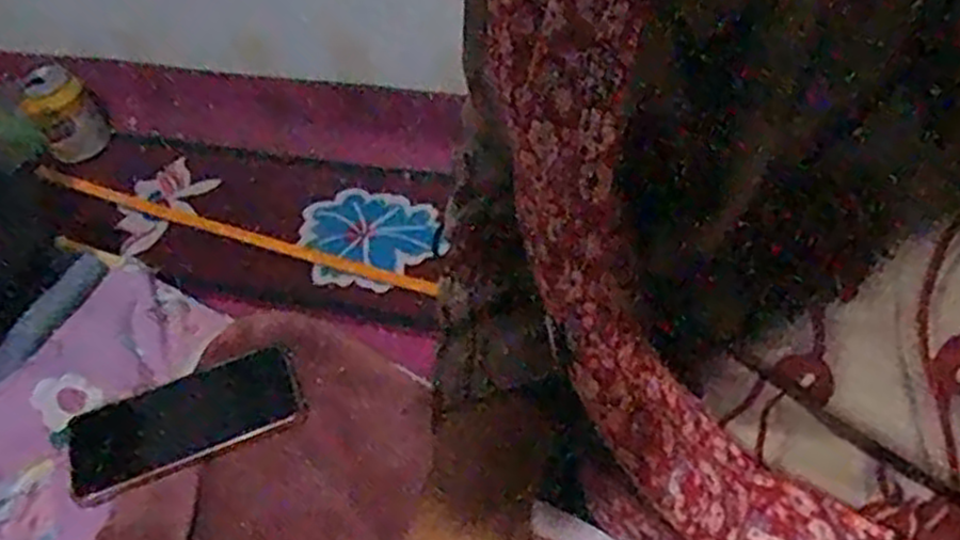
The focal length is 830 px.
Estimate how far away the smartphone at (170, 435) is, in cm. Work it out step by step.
Edge pixels: (70, 468), (294, 375)
Real span across the view ≈ 18.0 cm
Span in pixels = √((294 − 70)² + (468 − 375)²) = 243 px
Depth = focal length × real span / span in pixels = 830 × 18.0 / 243 = 61.5 cm
